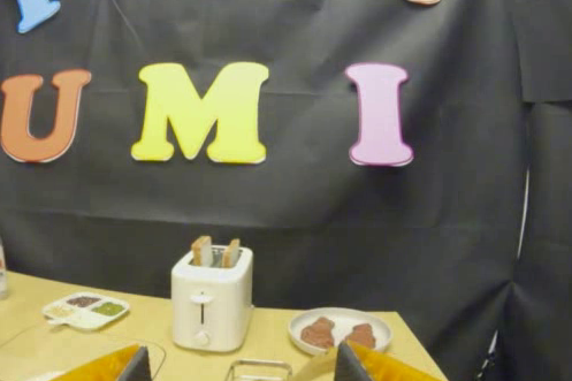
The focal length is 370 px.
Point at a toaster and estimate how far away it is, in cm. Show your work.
Position in the image: (208, 288)
Endpoints: (172, 299), (251, 299)
Size in pixels = 251 - 172 = 79 px
Physical size ≈ 13.3 cm
Depth = focal length · physical size / size in pixels = 370 · 13.3 / 79 = 62.3 cm
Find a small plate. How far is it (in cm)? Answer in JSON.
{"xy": [346, 317], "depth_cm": 72.5}
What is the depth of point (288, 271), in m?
0.889
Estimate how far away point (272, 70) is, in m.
0.885
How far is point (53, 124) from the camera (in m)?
0.905
